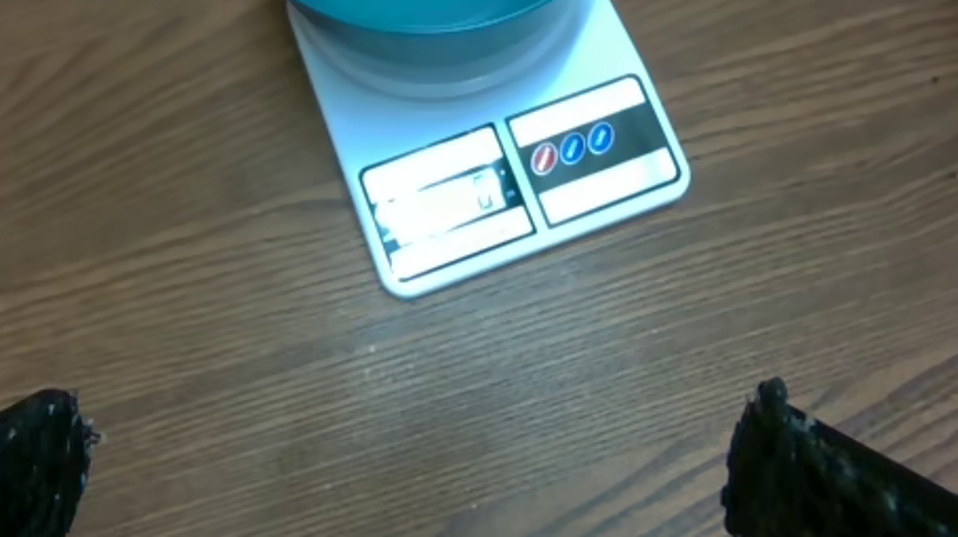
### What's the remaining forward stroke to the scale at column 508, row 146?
Close to 8.8 in.

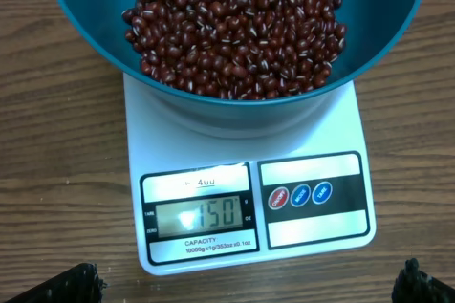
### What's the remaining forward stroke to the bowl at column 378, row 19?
Close to 4.1 in.

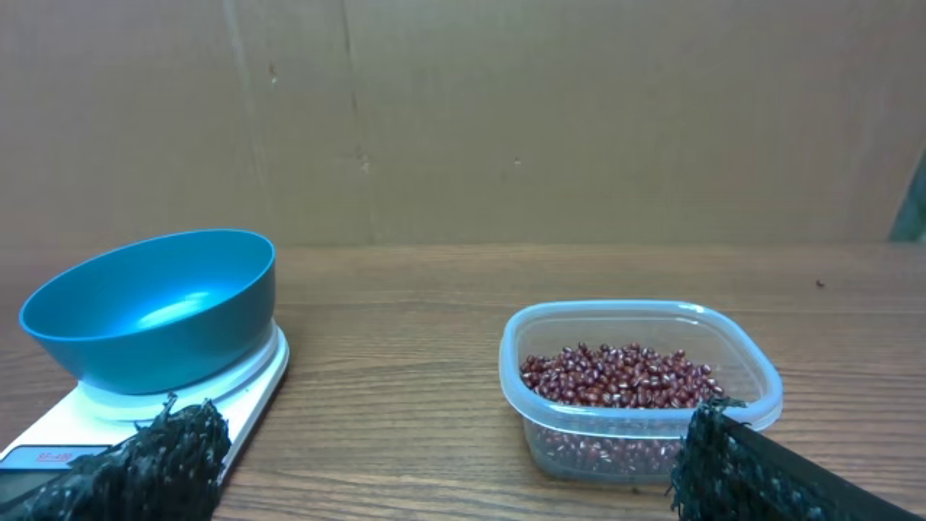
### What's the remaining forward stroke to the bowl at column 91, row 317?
Close to 9.6 in.

